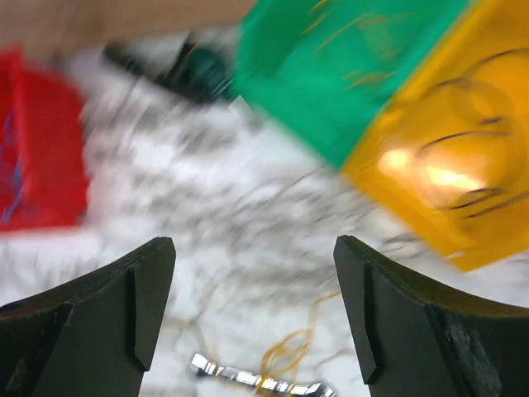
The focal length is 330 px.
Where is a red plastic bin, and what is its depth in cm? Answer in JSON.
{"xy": [45, 182], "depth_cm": 31.2}
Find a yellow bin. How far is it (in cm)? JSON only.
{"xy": [441, 157], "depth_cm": 26.6}
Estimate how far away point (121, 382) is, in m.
0.094
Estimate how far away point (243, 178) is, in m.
0.321
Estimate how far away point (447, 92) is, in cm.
26.5
